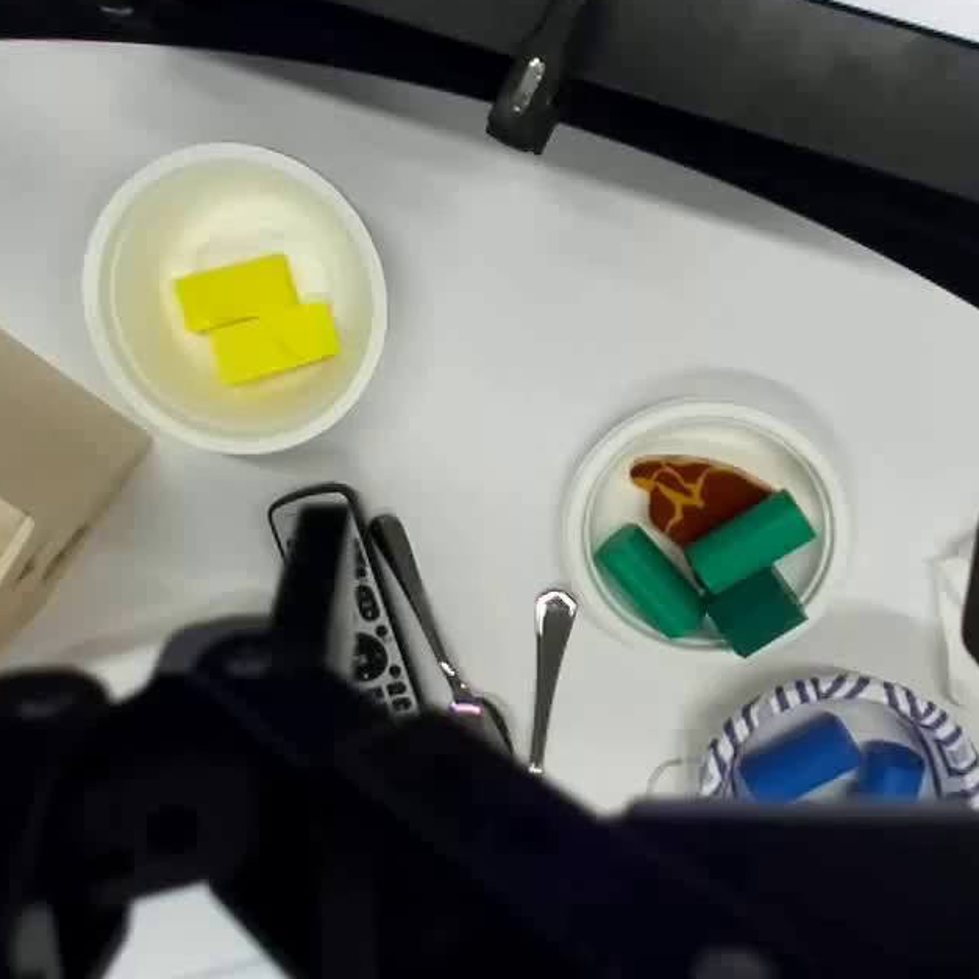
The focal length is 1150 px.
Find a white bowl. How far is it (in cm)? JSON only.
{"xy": [222, 203], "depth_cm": 59.3}
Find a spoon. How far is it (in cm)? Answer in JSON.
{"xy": [555, 609], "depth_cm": 64.1}
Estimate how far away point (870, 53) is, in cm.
42.3
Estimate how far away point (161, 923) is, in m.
0.72
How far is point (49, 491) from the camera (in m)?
0.55
